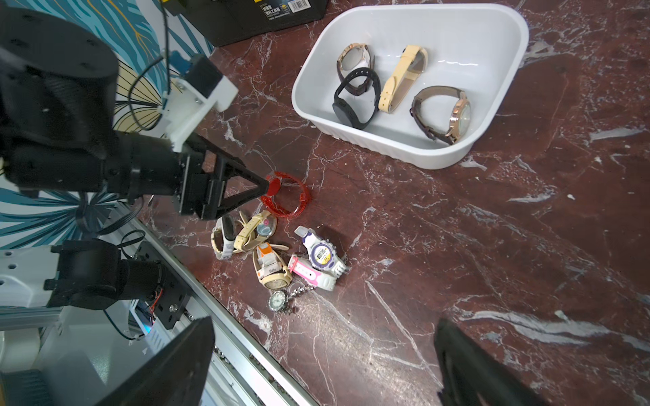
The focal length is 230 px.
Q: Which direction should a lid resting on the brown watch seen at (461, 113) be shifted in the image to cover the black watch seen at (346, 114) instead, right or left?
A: Left.
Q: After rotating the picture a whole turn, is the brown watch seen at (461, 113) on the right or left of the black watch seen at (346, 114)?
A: Right.
